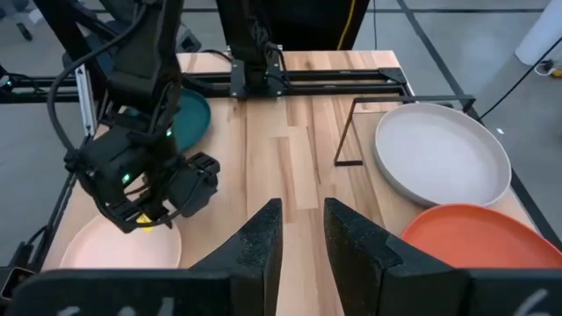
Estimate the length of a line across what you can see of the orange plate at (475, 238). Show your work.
Physical size ~ 15.0 cm
Edges: (403, 236), (539, 236)
Apparent size = 539 - 403 = 136 px
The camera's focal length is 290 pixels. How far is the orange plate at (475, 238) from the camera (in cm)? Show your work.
Distance from the camera = focal length * physical size / apparent size = 290 * 15.0 / 136 = 32.0 cm
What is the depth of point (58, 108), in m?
0.653
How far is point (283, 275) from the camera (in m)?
0.467
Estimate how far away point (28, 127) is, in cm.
62.5
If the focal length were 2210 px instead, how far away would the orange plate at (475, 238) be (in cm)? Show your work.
Distance from the camera = focal length * physical size / apparent size = 2210 * 15.0 / 136 = 243.8 cm
